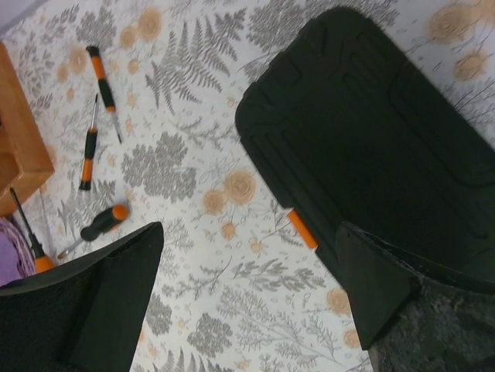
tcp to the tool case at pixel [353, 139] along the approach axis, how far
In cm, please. 9 centimetres
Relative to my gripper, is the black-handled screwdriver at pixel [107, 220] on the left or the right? Left
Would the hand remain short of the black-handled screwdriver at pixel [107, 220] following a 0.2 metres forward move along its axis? No
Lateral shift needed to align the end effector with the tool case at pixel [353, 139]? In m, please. Right: 0.08 metres
